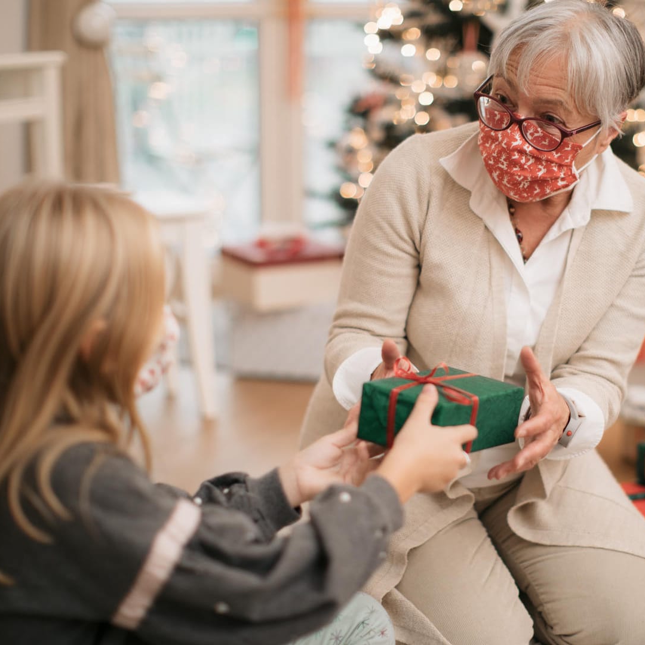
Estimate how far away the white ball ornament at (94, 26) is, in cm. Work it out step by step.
Endpoints: (94, 0), (94, 48)
Physical size ≈ 17.2 cm
Size in the image = 48 - 0 = 48 px
Focal length ≈ 990 px
Depth = focal length * physical size / size in the image = 990 * 17.2 / 48 = 354.8 cm
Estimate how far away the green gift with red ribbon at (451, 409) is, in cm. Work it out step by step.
Endpoints: (361, 403), (519, 412)
Physical size ≈ 19.2 cm
Size in the image = sqrt((519 - 361)^2 + (412 - 403)^2) = 158 px
Depth = focal length * physical size / size in the image = 990 * 19.2 / 158 = 120.3 cm
